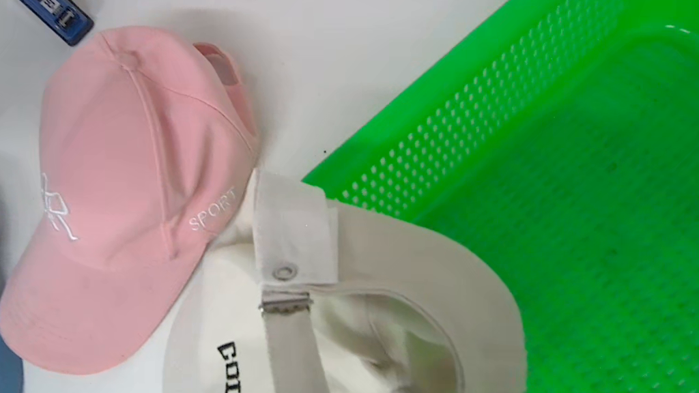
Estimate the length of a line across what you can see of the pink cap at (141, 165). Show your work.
True span ~ 25.0 cm
Edges: (98, 371), (169, 33)
Span in the image = sqrt((169 - 98)**2 + (371 - 33)**2) = 345 px
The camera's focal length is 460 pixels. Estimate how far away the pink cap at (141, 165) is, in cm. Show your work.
Distance from the camera = focal length * true span / span in the image = 460 * 25.0 / 345 = 33.3 cm
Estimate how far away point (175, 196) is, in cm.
33.2
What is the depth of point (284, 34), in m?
0.439
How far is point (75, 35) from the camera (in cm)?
50.7
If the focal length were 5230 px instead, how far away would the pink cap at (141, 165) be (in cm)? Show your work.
Distance from the camera = focal length * true span / span in the image = 5230 * 25.0 / 345 = 379.0 cm
